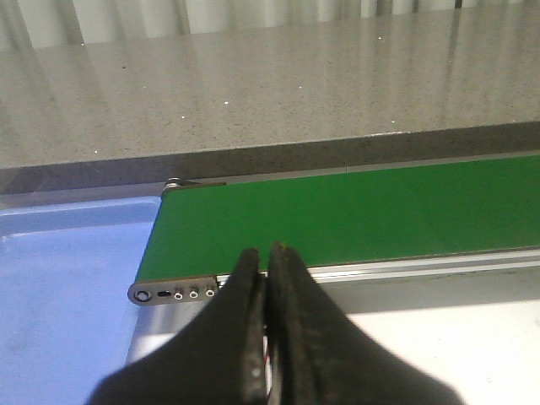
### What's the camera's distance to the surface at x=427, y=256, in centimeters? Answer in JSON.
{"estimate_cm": 37.3}

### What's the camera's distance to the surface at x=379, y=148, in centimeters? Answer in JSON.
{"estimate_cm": 53.0}

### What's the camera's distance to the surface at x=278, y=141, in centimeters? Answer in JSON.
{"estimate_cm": 53.1}

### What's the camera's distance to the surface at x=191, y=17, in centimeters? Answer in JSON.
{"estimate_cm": 107.5}

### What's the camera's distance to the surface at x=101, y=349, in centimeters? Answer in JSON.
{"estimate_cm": 40.3}

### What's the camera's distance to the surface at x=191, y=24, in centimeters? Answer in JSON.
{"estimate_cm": 108.4}

